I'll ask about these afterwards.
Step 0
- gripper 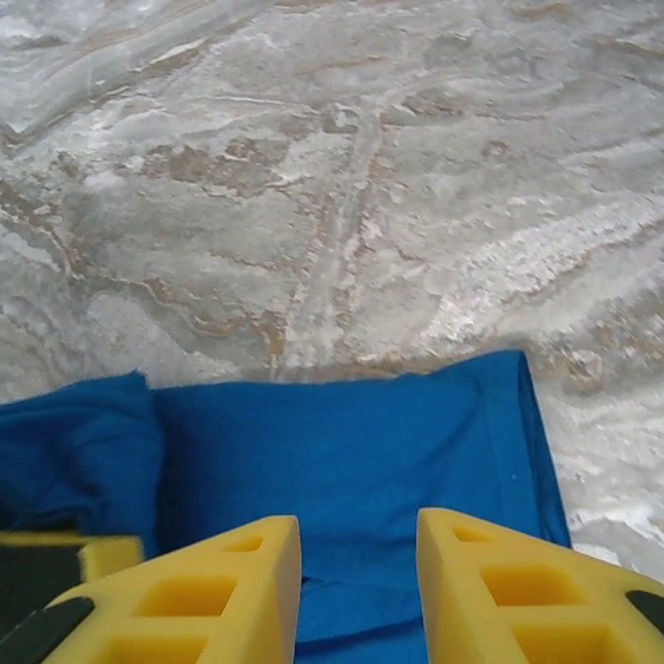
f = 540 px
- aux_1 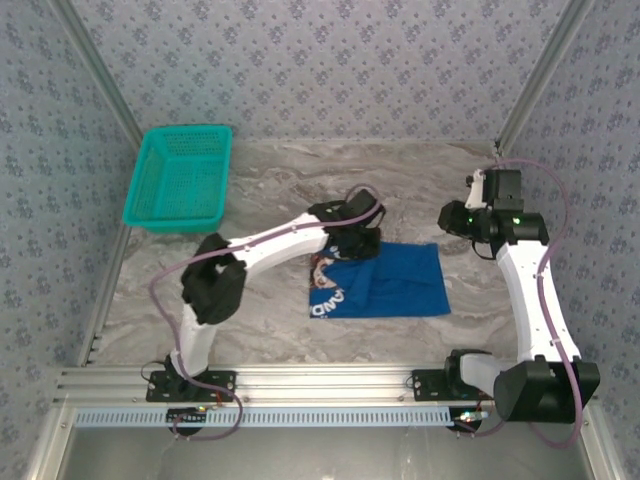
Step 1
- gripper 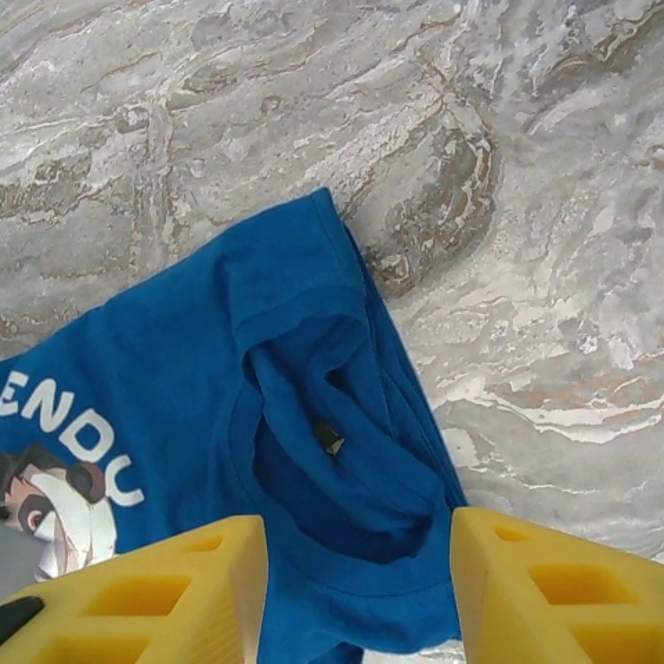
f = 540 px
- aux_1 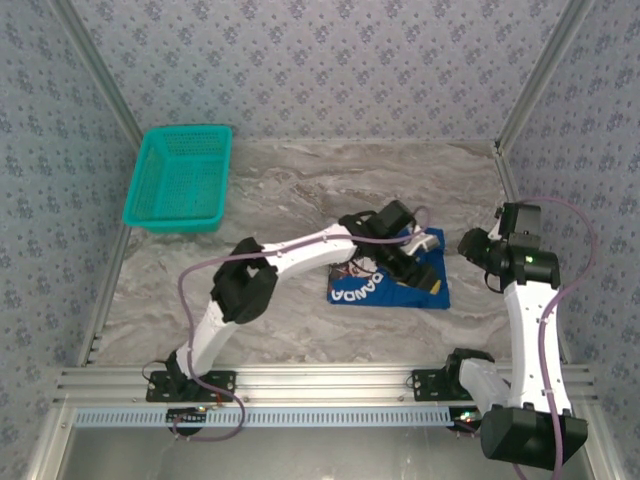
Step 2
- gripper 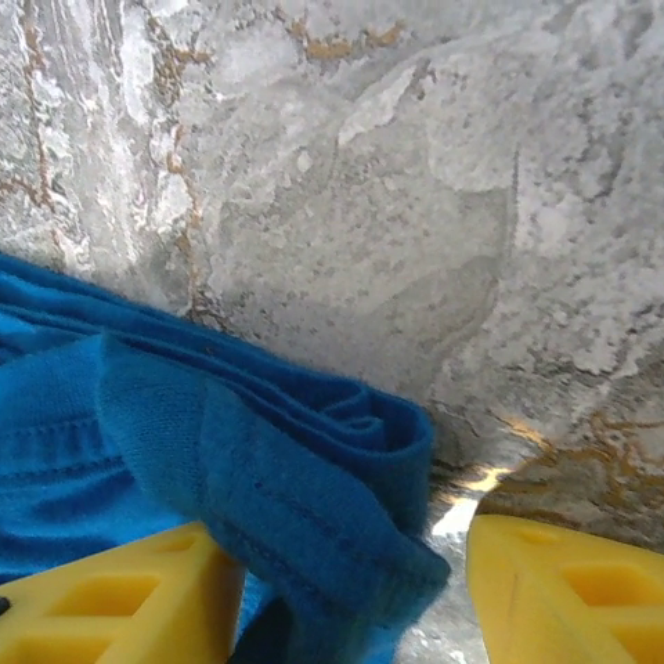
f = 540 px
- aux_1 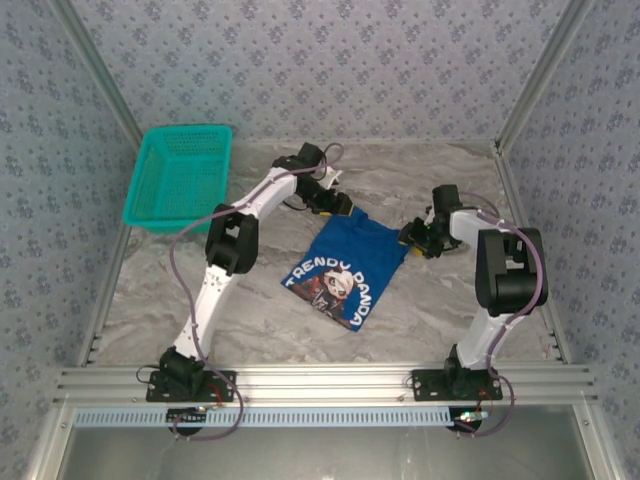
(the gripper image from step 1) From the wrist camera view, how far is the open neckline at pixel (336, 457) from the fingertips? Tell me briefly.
About 17.6 cm straight-line.
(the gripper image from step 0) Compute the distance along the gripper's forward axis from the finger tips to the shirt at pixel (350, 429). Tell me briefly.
18.7 cm.
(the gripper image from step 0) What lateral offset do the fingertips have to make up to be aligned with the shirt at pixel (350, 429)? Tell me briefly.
About 0.1 cm left.
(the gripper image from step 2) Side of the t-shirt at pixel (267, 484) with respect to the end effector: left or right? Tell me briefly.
Left, as far as I can tell.
